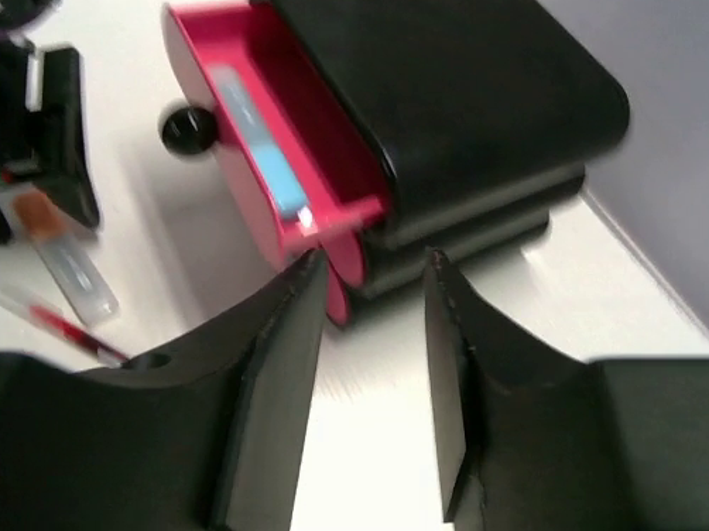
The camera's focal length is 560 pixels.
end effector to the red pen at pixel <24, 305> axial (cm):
9.3
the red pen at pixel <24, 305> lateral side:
left
